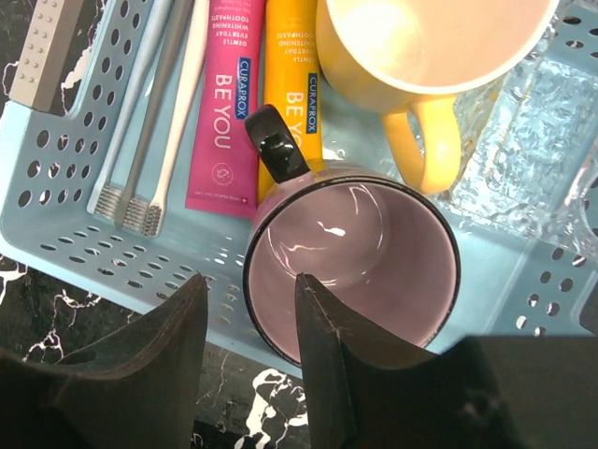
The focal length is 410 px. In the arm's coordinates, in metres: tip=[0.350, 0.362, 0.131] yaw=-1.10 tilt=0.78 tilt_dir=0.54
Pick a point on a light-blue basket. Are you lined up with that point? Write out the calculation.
Light-blue basket: pixel (529, 281)
Going straight down, the gripper lands at: (254, 272)
Gap right in the picture ≈ 0.160 m
Gap up in the picture ≈ -0.022 m
Picture right, in the arm's axes = (cos(yaw), sin(yaw)) = (cos(-1.10), sin(-1.10)) = (0.454, -0.891)
Picture up, in the arm's axes = (-sin(yaw), cos(yaw)) = (0.891, 0.454)
Move = gap right × picture right + gap up × picture up = 0.160 × (0.454, -0.891) + (-0.022) × (0.891, 0.454) = (0.053, -0.153) m
Target = tip + move = (0.350, 0.362) + (0.053, -0.153) = (0.403, 0.209) m
Distance to move = √(0.053² + (-0.153)²) = 0.162 m
Lined up (within 0.02 m)? 0.162 ≥ 0.02, so no
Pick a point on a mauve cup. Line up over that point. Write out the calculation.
Mauve cup: pixel (350, 229)
Going straight down, the gripper lands at: (254, 272)
Gap right in the picture ≈ 0.052 m
Gap up in the picture ≈ 0.009 m
Picture right, in the arm's axes = (cos(yaw), sin(yaw)) = (cos(-1.10), sin(-1.10)) = (0.454, -0.891)
Picture up, in the arm's axes = (-sin(yaw), cos(yaw)) = (0.891, 0.454)
Move = gap right × picture right + gap up × picture up = 0.052 × (0.454, -0.891) + 0.009 × (0.891, 0.454) = (0.032, -0.042) m
Target = tip + move = (0.350, 0.362) + (0.032, -0.042) = (0.382, 0.320) m
Distance to move = √(0.032² + (-0.042)²) = 0.053 m
Lined up before moving (within 0.02 m)? 0.053 ≥ 0.02, so no
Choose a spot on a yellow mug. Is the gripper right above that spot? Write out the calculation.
Yellow mug: pixel (408, 51)
Going straight down, the gripper lands at: (254, 272)
Gap right in the picture ≈ 0.084 m
Gap up in the picture ≈ 0.111 m
Picture right, in the arm's axes = (cos(yaw), sin(yaw)) = (cos(-1.10), sin(-1.10)) = (0.454, -0.891)
Picture up, in the arm's axes = (-sin(yaw), cos(yaw)) = (0.891, 0.454)
Move = gap right × picture right + gap up × picture up = 0.084 × (0.454, -0.891) + 0.111 × (0.891, 0.454) = (0.137, -0.024) m
Target = tip + move = (0.350, 0.362) + (0.137, -0.024) = (0.487, 0.338) m
Distance to move = √(0.137² + (-0.024)²) = 0.139 m
Lined up (within 0.02 m)? 0.139 ≥ 0.02, so no
